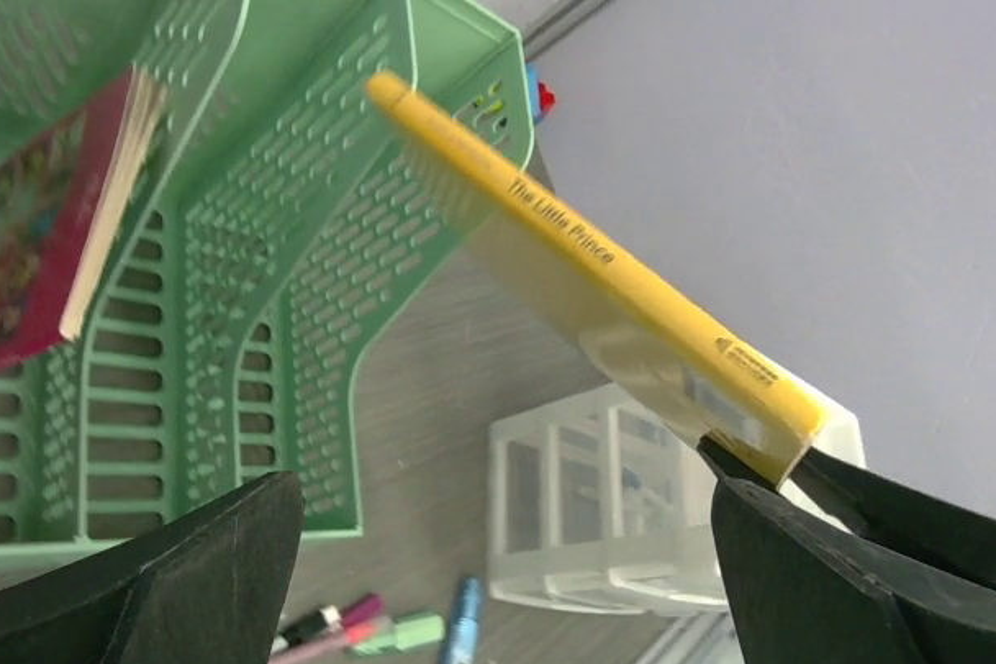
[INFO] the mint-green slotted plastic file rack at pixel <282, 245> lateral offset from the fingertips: 5.0 in to the left.
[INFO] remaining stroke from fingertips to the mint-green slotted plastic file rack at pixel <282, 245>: 9.3 in.
